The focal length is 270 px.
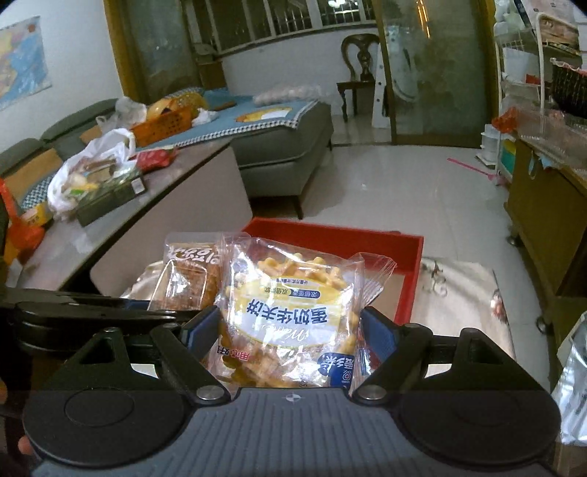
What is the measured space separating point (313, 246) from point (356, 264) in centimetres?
31.1

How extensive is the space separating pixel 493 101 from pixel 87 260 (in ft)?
6.556

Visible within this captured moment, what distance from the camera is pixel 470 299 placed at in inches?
12.62

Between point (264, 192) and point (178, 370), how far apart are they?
97.7 cm

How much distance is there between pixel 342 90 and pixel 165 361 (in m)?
2.638

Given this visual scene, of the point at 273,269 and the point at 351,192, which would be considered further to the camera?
the point at 351,192

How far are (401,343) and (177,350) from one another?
0.229ft

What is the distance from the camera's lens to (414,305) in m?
0.340

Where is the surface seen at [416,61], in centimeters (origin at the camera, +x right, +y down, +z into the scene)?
(79.7, -120.1, 132.4)

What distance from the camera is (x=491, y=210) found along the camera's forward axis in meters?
0.897

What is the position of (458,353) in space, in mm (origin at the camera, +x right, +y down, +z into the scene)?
(50, 31, 67)

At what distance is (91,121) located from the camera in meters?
1.359

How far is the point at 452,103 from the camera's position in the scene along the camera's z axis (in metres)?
1.370

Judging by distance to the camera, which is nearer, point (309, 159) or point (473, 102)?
point (309, 159)

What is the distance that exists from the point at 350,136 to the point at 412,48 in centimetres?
85.8

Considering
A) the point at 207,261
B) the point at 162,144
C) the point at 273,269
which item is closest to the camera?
the point at 273,269

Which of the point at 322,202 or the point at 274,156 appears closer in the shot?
the point at 274,156

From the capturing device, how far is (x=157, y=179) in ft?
1.995

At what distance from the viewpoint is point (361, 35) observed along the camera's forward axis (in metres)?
2.117

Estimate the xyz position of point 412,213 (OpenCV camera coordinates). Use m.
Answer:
(0.467, -0.136, 0.990)

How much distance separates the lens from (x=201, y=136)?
3.003 feet

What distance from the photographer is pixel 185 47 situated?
1.570 m

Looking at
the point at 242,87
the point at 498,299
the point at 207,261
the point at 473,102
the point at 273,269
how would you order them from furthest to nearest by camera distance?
the point at 242,87 > the point at 473,102 > the point at 498,299 > the point at 207,261 > the point at 273,269
